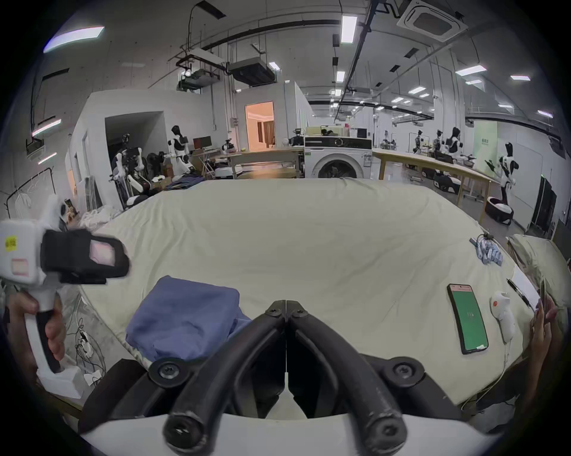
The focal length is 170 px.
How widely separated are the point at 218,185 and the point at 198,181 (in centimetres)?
25.6

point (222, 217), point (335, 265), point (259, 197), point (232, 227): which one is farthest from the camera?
point (259, 197)

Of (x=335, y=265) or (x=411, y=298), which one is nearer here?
(x=411, y=298)

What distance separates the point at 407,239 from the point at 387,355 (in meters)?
0.340

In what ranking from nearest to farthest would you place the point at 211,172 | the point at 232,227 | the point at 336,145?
the point at 232,227 < the point at 336,145 < the point at 211,172

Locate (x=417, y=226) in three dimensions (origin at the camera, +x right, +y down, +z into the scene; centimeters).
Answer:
(44.0, -0.6, 45.1)

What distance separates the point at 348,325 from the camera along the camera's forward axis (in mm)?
222

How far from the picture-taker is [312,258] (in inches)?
14.47

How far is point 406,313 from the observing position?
8.52 inches

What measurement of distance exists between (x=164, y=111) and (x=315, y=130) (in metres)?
5.901

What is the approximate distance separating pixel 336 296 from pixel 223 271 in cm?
23.6

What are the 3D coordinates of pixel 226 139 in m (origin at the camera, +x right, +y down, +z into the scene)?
(-2.158, -3.229, 5.363)

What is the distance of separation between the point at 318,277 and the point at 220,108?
673.7 cm

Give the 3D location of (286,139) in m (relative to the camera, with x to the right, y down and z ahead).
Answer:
(0.016, -1.512, 2.636)

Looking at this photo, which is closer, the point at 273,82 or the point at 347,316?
the point at 347,316

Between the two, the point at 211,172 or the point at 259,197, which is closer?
the point at 259,197

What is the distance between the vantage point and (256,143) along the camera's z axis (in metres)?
6.326

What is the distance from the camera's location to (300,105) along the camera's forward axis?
5.686m

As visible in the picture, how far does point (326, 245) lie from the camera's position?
1.335 ft

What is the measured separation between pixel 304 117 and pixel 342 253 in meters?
7.671

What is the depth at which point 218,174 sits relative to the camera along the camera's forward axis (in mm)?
3810

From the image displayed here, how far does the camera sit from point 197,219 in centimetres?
58.2

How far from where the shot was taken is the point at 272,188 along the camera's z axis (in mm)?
881
